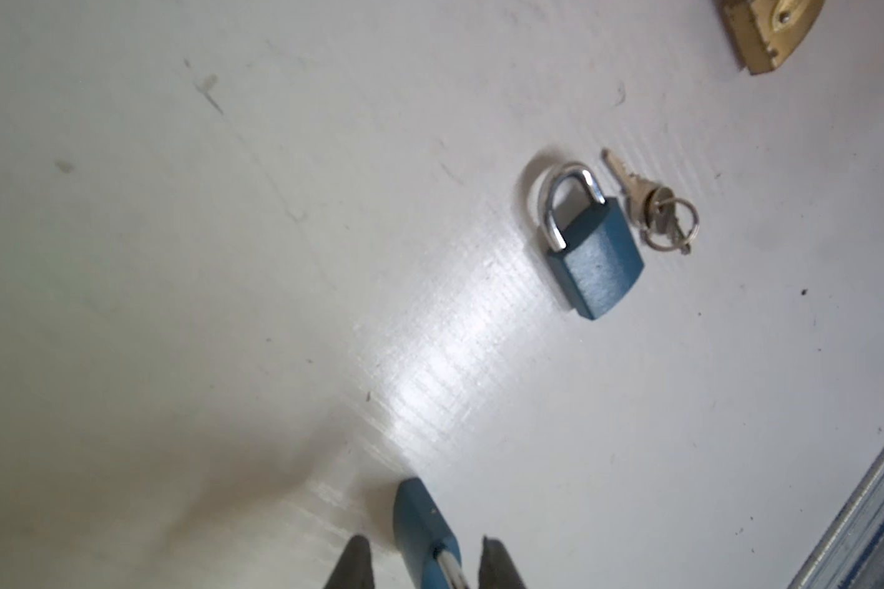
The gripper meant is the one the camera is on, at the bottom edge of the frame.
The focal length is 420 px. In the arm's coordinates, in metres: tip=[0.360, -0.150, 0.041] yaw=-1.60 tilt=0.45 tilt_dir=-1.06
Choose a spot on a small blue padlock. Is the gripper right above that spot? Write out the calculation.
Small blue padlock: pixel (417, 523)
Spot straight below the gripper: (383, 490)
Gap right in the image ≈ 0.005 m
Gap up in the image ≈ -0.003 m
Image right, in the arm's axes = (cos(yaw), sin(yaw)) = (cos(-1.60), sin(-1.60)) = (-0.029, -1.000)
Image up, in the arm's axes = (-sin(yaw), cos(yaw)) = (1.000, -0.029)
Move = gap right · image right + gap up · image up = 0.005 · (-0.029, -1.000) + (-0.003) · (1.000, -0.029) = (-0.003, -0.005) m
Goal = tip + move = (0.360, -0.150) + (-0.003, -0.005) = (0.357, -0.155) m
Distance to move = √((-0.003)² + (-0.005)²) = 0.006 m
Lined up (within 0.02 m)? 0.006 < 0.02, so yes
